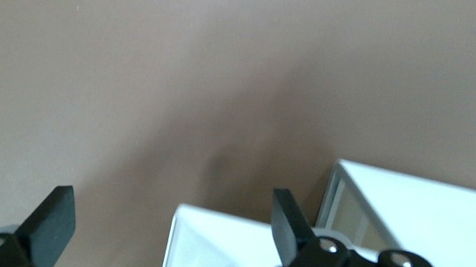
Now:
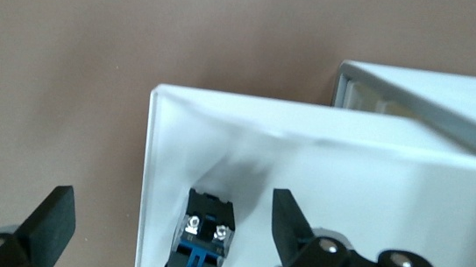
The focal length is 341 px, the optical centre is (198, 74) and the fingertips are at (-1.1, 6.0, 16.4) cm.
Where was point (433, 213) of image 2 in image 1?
out of view
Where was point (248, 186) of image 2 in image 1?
out of view
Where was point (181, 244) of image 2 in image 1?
out of view
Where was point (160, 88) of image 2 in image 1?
[180, 214]
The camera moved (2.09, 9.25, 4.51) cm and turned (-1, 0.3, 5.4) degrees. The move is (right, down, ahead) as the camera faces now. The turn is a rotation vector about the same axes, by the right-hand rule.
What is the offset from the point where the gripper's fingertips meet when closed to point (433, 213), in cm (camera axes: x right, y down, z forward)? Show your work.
In image 1: out of view, so can't triangulate
Depth ≈ 18.9 cm
Right of the camera ≈ 13.2 cm
Down from the camera ≈ 7.8 cm
Offset = (right, down, depth) - fingertips = (13.2, 7.8, 18.9) - (-1.1, 6.0, 16.4) = (14.3, 1.8, 2.5) cm
Between the fingers? no
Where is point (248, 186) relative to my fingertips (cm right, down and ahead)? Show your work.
In image 1: out of view, so can't triangulate
Depth ≈ 20.0 cm
Right of the camera = (x - centre x) * depth / focal length = (248 - 198) * 20.0 / 341 = 2.9 cm
Down from the camera = (y - centre y) * depth / focal length = (186 - 74) * 20.0 / 341 = 6.6 cm
Offset = (right, down, depth) - fingertips = (2.9, 6.6, 20.0) - (-1.1, 6.0, 16.4) = (4.0, 0.6, 3.6) cm
Between the fingers? no
